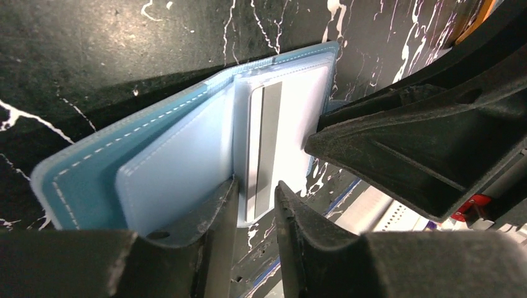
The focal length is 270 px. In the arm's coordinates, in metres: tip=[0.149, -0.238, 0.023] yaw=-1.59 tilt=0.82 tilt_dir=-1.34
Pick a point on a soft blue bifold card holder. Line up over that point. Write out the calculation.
Soft blue bifold card holder: at (127, 180)
Going straight down, the gripper lands at: (254, 183)
Error right in the image ≈ -0.058 m
Error up in the image ≈ 0.046 m
Image right, in the arm's axes = (cos(yaw), sin(yaw)) = (cos(-1.59), sin(-1.59)) = (-0.019, -1.000)
Image up, in the arm's axes = (-sin(yaw), cos(yaw)) = (1.000, -0.019)
Move = error right × image right + error up × image up = -0.058 × (-0.019, -1.000) + 0.046 × (1.000, -0.019) = (0.047, 0.057) m
New position = tip + move = (0.149, -0.238) + (0.047, 0.057) = (0.196, -0.181) m
Distance to move = √(0.047² + 0.057²) = 0.074 m
Lined up before moving (within 0.02 m)? 0.074 ≥ 0.02, so no
